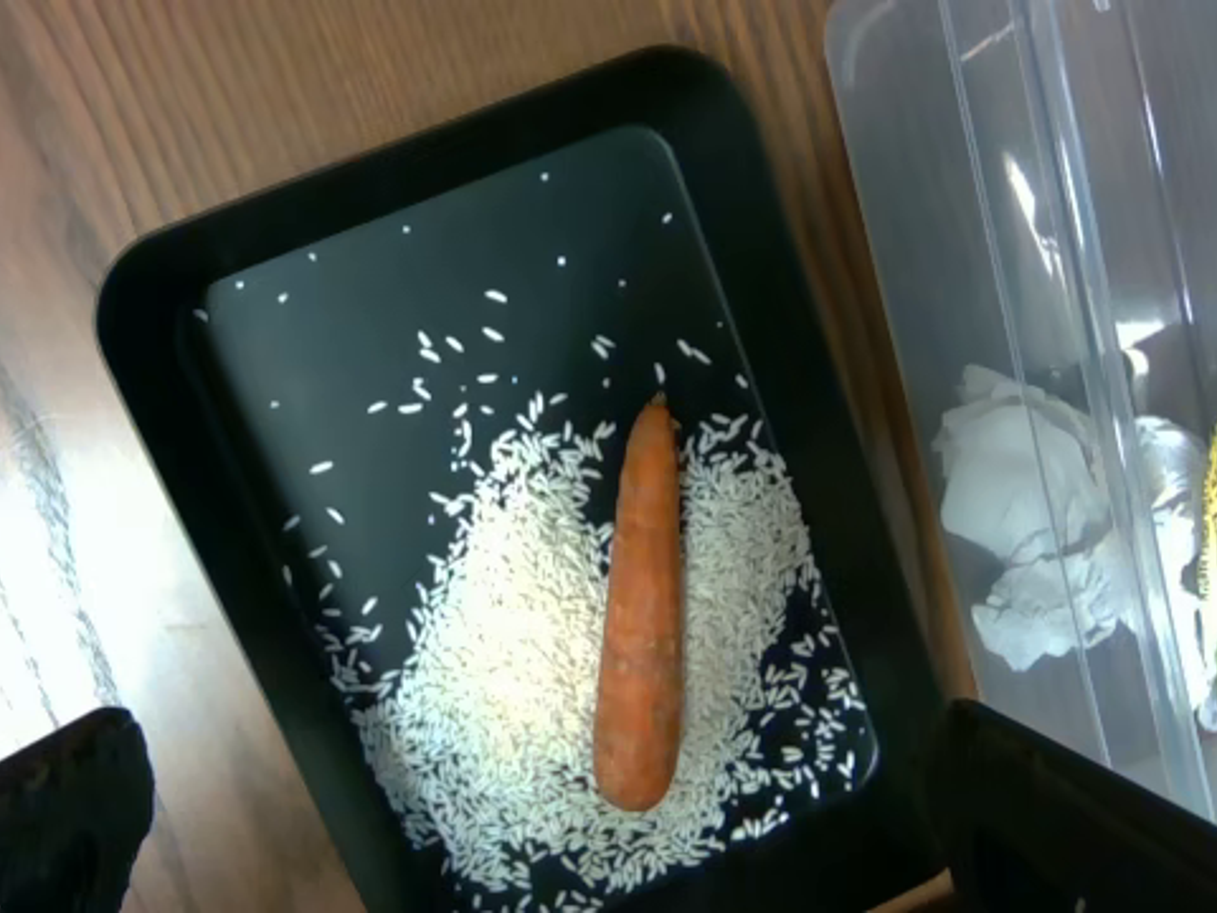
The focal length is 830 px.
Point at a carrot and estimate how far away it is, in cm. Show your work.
Position in the image: (642, 673)
Endpoints: (631, 810), (663, 398)
Span in the image = sqrt((663 - 631)**2 + (810 - 398)**2) = 413 px
Actual span ~ 13.2 cm
Distance from the camera = focal length * actual span / span in the image = 830 * 13.2 / 413 = 26.5 cm
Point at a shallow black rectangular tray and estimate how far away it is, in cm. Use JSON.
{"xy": [845, 858], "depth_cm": 28.9}
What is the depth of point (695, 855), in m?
0.295
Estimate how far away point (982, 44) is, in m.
0.277
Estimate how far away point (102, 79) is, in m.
0.241
